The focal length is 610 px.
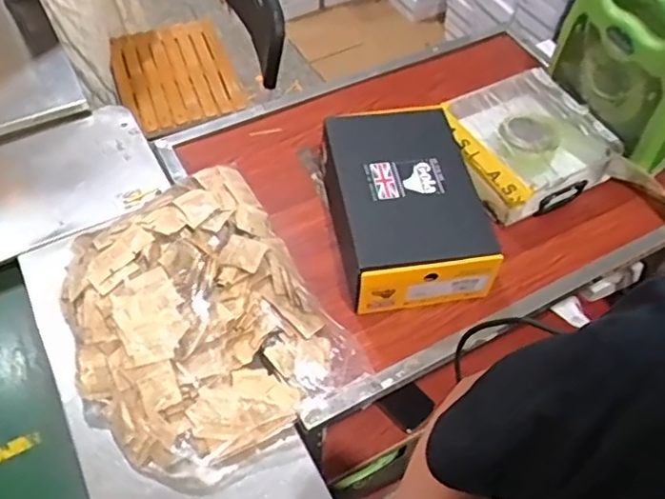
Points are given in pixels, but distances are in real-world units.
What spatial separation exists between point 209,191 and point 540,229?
1.786 ft

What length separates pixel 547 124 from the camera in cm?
108.0

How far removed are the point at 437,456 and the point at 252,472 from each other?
50.2 cm

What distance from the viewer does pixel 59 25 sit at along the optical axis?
4.658 ft

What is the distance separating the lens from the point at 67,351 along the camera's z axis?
0.90 meters

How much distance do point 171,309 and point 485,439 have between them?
594mm

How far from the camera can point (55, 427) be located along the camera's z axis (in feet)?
2.85

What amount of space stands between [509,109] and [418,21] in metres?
1.45

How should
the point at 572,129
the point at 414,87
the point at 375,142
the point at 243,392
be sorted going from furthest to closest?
the point at 414,87, the point at 572,129, the point at 375,142, the point at 243,392

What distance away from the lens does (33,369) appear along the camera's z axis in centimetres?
92.6

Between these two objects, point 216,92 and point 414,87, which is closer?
point 414,87

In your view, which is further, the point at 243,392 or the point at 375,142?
the point at 375,142

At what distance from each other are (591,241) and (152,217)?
0.72 metres

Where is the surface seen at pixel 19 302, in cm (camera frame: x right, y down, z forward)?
(-50.3, 8.5, 98.8)

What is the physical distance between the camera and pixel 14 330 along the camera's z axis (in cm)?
97.0

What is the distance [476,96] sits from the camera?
1.09 metres

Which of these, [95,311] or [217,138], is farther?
[217,138]

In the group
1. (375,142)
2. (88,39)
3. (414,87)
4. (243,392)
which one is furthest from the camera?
(88,39)

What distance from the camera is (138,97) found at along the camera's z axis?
4.914 feet

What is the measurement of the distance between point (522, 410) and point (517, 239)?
2.448ft

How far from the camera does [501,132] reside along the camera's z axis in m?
1.04

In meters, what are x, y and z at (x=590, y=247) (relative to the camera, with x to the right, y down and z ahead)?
(0.437, -0.004, 1.043)

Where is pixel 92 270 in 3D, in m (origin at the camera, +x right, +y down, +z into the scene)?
(-0.339, 0.030, 0.869)
